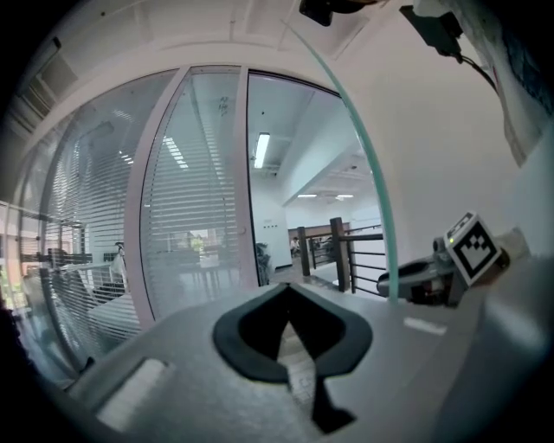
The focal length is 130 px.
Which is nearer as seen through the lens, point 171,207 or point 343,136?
point 171,207

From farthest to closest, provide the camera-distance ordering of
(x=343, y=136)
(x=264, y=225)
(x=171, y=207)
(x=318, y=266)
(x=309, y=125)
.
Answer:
(x=264, y=225) > (x=318, y=266) > (x=309, y=125) > (x=343, y=136) > (x=171, y=207)

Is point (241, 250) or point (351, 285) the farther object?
point (351, 285)

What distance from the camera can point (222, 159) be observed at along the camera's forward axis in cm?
45.5

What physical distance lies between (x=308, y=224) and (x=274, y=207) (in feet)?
4.091

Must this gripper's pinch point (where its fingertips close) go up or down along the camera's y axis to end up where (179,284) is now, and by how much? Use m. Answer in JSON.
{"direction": "down", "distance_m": 0.165}

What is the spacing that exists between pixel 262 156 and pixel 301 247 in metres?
2.306

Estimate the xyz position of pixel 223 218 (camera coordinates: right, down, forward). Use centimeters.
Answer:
(-19.3, -0.1, 42.5)

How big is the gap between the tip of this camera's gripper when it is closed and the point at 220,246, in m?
0.364

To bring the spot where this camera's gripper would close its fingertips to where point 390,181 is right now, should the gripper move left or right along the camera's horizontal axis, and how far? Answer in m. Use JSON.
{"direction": "right", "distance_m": 0.786}

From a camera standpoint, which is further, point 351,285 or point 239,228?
point 351,285

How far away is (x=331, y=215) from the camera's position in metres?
4.387

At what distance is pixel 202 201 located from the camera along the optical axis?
1.353 feet

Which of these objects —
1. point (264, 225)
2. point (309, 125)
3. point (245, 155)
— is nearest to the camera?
point (245, 155)

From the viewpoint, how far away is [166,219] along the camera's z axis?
0.363m

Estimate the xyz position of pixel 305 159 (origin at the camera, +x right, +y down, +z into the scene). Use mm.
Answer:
(529, -1258, 2603)

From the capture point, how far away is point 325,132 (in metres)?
1.852

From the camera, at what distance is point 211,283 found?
0.376 metres

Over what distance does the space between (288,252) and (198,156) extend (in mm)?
3930

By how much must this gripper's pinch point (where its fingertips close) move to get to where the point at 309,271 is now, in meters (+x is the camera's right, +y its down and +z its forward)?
(0.675, 1.179, 2.770)

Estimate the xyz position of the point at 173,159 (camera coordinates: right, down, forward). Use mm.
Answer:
(-413, -229, 395)

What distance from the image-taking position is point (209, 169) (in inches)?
17.11

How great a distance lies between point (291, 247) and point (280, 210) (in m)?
1.289

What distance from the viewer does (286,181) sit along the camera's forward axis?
12.349 feet

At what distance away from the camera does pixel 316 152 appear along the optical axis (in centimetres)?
219.0

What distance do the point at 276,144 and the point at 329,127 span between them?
1954mm

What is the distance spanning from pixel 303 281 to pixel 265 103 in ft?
12.214
